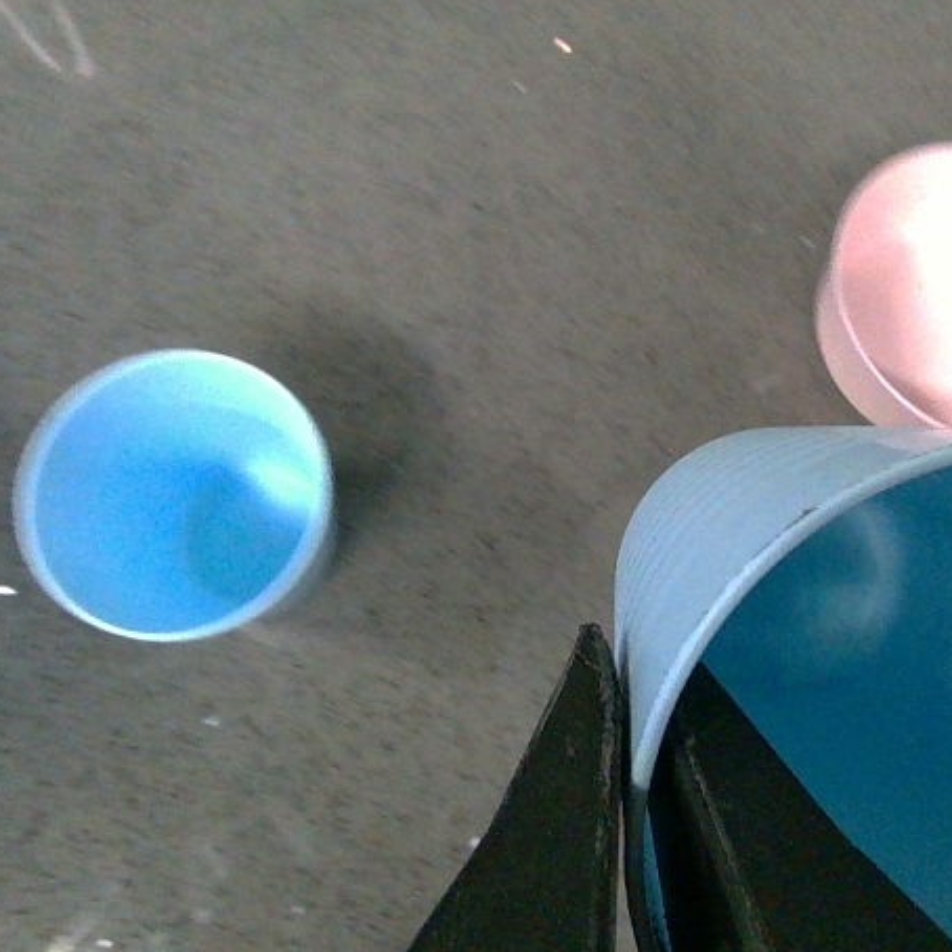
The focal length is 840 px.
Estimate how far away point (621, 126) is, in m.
0.354
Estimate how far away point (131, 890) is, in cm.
25.7
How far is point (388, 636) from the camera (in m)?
0.287
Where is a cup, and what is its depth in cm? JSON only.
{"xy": [172, 491], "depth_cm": 26.8}
